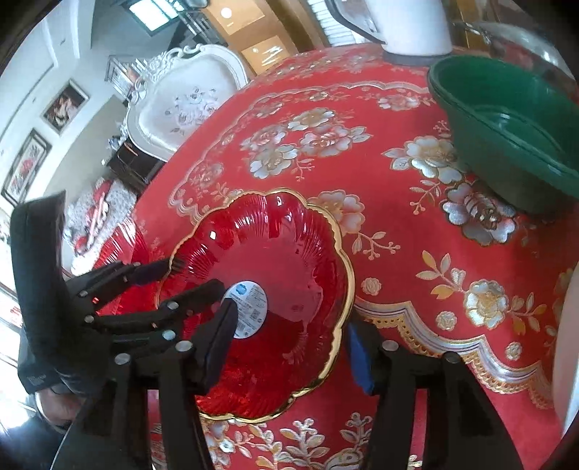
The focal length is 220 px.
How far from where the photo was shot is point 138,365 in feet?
0.203

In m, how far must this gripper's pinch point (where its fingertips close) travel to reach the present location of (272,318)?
0.019

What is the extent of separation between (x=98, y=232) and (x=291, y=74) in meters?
3.199

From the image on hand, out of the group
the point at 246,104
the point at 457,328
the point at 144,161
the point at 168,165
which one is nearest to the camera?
the point at 457,328

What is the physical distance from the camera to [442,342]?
0.089m

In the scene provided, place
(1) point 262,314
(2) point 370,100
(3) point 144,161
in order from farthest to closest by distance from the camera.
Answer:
1. (3) point 144,161
2. (2) point 370,100
3. (1) point 262,314

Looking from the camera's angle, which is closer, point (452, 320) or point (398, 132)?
point (452, 320)

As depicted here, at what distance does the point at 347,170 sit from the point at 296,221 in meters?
0.068

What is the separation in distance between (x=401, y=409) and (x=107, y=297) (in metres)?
0.196

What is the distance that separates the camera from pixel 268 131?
26.6 cm

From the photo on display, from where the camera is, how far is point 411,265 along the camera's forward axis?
0.385 feet

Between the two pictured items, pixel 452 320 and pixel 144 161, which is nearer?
pixel 452 320

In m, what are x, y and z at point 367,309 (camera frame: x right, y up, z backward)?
(0.046, -0.037, -0.118)

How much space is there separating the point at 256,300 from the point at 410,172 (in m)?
0.148

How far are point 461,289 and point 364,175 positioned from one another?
0.110m

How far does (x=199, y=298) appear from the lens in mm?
147

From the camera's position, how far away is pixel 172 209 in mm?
292

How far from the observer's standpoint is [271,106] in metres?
0.312

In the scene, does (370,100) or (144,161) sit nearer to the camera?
(370,100)

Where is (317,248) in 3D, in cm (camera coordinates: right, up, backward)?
(1.9, -0.2, -13.6)

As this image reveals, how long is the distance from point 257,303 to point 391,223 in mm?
105

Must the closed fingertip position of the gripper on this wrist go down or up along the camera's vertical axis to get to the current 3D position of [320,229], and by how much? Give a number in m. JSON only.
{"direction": "up", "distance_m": 0.046}

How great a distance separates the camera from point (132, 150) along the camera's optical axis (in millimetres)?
2319

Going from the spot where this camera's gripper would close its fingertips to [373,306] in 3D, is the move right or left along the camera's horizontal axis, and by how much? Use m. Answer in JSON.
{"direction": "right", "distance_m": 0.048}

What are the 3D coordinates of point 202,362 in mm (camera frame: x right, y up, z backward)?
(-31, -42, -69)

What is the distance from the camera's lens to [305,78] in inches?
12.73

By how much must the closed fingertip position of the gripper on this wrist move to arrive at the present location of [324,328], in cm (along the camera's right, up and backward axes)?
(1.9, -0.8, 1.5)
